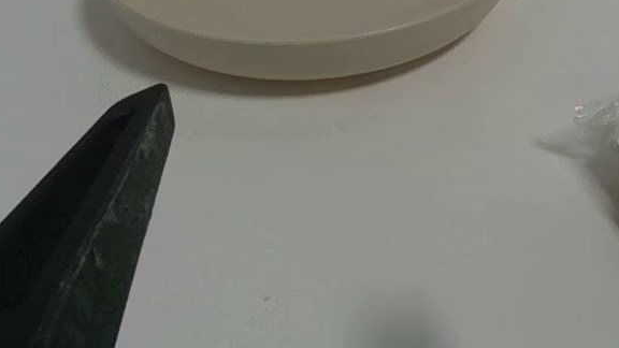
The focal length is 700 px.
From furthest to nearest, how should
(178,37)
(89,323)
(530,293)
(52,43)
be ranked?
(52,43) > (178,37) > (530,293) > (89,323)

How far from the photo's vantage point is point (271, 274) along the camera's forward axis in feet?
0.773

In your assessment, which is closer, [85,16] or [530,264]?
[530,264]

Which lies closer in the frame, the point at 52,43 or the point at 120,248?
the point at 120,248

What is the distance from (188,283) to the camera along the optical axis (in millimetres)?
237

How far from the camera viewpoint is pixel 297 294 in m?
0.229

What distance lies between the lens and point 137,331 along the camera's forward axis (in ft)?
0.745

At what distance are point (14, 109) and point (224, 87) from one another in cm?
9.2

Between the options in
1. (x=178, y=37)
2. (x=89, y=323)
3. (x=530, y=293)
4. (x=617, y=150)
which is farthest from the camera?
(x=178, y=37)

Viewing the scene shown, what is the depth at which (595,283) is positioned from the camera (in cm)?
22.0

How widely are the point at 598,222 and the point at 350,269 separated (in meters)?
0.088

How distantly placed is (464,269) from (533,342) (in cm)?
3.2

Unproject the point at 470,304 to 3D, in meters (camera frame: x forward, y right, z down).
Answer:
(0.220, 0.051, 0.041)

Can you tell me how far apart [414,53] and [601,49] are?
91 mm

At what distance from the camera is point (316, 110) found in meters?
0.291

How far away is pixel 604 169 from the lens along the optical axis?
253mm

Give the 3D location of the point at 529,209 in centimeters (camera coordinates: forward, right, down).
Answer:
(24.3, 7.8, 1.3)

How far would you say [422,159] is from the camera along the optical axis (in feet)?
0.869

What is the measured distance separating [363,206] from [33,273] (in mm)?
176

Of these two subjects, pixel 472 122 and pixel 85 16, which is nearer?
pixel 472 122

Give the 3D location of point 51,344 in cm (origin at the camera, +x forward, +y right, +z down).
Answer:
(7.6, -2.7, 1.8)

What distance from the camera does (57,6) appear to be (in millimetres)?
367

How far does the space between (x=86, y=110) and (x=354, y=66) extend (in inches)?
4.68
